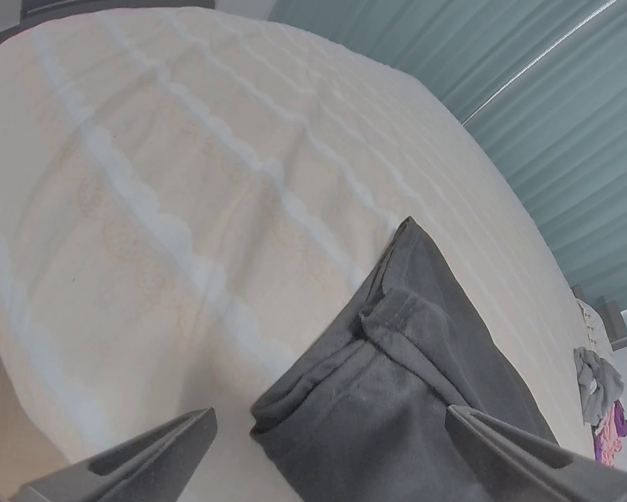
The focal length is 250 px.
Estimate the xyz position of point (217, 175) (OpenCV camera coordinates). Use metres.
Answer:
(-0.058, -0.046, 0.146)

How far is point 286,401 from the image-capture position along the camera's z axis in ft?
0.31

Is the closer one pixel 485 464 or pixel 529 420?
pixel 485 464

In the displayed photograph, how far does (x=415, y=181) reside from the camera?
0.30 m

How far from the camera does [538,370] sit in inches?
9.83

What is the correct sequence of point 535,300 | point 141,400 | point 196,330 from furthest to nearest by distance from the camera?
1. point 535,300
2. point 196,330
3. point 141,400

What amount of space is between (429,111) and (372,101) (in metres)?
0.44

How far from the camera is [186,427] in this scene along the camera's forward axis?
0.06 meters

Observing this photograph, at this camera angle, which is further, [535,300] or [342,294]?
[535,300]

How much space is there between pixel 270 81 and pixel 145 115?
0.525ft

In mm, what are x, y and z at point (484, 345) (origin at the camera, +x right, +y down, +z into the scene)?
(151, 79, 178)

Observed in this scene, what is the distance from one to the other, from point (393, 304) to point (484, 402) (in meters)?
0.13

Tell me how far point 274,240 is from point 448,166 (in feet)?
1.42

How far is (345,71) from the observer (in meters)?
0.43

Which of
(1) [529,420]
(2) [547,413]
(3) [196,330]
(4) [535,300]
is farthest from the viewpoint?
(4) [535,300]

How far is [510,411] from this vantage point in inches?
6.18

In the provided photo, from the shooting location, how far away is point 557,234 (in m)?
1.15

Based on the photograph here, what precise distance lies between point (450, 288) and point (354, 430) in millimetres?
143

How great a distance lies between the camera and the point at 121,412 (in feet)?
0.22

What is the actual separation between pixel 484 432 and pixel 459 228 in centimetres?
29.7

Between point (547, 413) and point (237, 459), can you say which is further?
point (547, 413)

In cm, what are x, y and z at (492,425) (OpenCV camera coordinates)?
(5.9, 5.6, 5.7)

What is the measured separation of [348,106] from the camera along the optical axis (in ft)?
1.06
